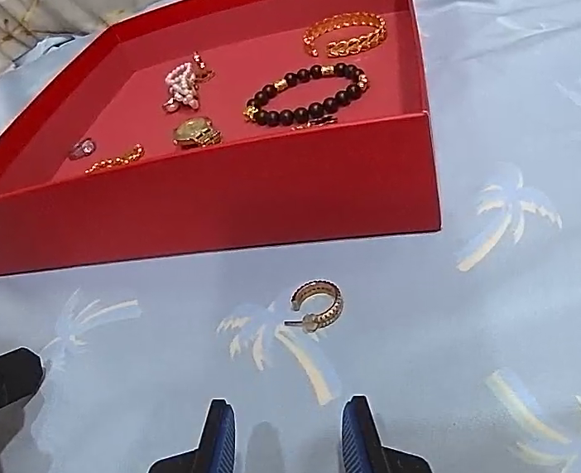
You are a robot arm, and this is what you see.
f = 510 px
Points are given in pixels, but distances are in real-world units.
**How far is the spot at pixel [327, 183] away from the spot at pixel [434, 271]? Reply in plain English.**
About 4.7 cm, straight-line.

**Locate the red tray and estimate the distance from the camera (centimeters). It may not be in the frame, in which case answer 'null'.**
[202, 214], 19.5 cm

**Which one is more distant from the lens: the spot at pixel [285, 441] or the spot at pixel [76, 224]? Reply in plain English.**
Farther: the spot at pixel [76, 224]

